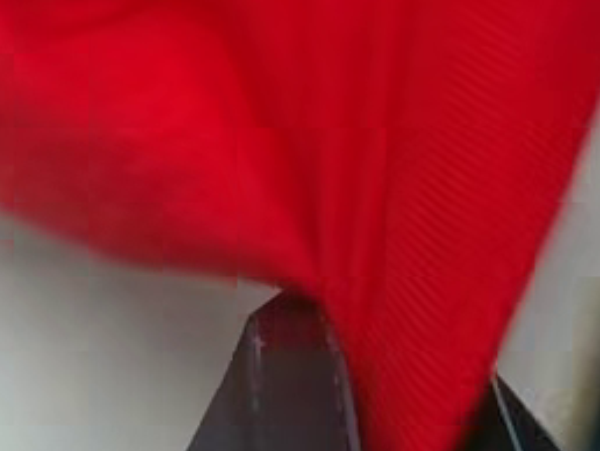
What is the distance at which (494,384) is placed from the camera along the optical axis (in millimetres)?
69

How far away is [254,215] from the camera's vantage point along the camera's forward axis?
9.1 cm

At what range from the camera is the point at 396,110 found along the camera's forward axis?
3.08 inches

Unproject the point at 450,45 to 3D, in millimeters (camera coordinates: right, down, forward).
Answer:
(12, -14, 74)

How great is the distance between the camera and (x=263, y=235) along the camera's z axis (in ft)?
0.293

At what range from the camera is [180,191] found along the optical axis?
9.6 cm

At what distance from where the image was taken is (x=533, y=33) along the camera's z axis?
0.071 meters

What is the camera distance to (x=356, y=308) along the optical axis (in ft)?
0.242

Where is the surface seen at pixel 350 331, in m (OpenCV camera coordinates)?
(0.004, 0.008, 0.073)

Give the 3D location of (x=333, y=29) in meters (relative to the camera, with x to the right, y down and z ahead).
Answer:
(0.003, -0.019, 0.092)

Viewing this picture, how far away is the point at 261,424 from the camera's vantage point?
6.6 cm

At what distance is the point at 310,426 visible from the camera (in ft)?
0.216
